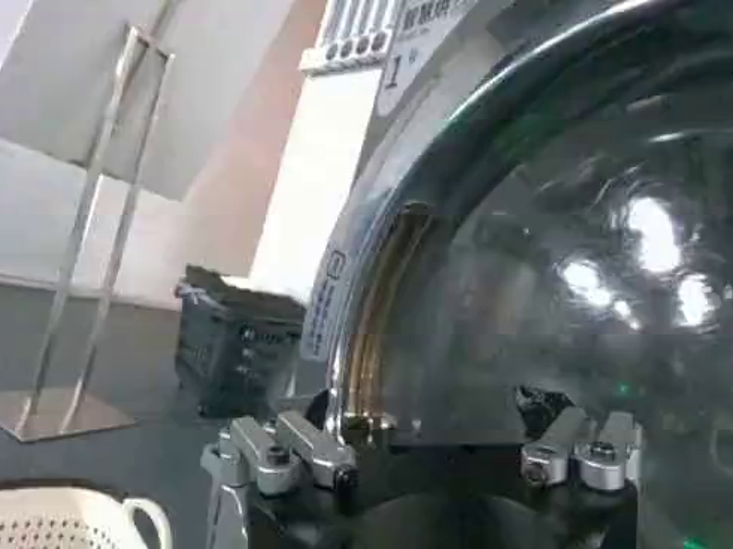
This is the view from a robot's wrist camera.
The point at (190, 524) from the point at (57, 90), distance in inches? Round it. Approx. 41in.
The point at (57, 90) — depth in inches? Round it. Approx. 48in.
Give me the depth of the point at (550, 46). Answer in inches. Round it. Approx. 11in.
Would the point at (408, 363) be farther from the viewpoint than the point at (190, 524)? Answer yes or no. No.
I want to know how far the point at (103, 445) is from the camera. Answer in inches. Round it. Approx. 49in.
From the camera, how far is the point at (58, 500) in inches? Round it. Approx. 25in.
Is the camera more than 99in away from the point at (99, 140)? Answer yes or no. No.
